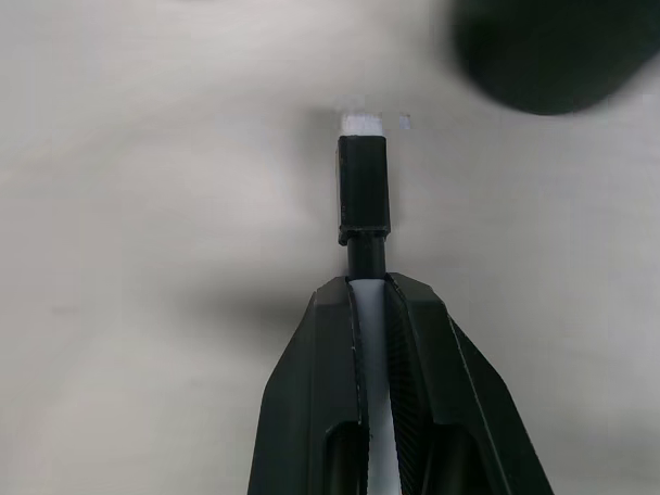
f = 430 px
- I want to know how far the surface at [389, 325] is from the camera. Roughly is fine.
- 3 inches.
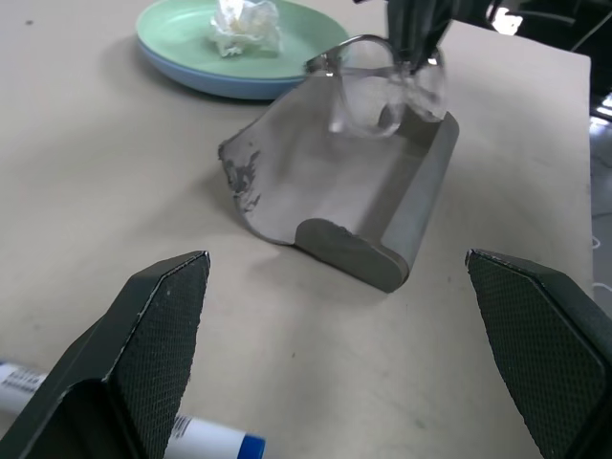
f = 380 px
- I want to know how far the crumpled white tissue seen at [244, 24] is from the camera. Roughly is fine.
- 13 inches.
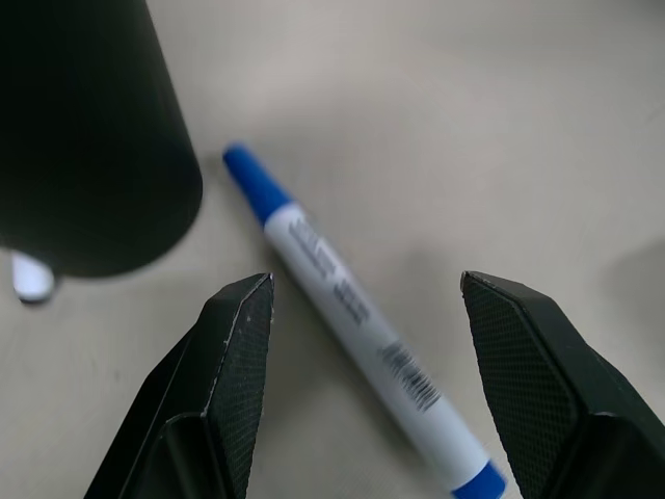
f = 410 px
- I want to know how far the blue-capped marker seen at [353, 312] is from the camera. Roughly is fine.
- 4 inches.
